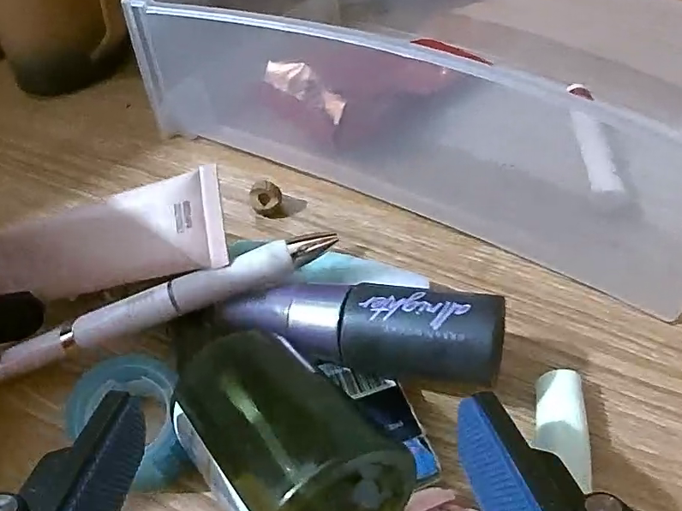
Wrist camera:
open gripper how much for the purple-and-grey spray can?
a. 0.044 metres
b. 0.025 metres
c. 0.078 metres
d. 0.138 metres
b
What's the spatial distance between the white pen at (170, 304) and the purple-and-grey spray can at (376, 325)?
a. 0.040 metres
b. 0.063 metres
b
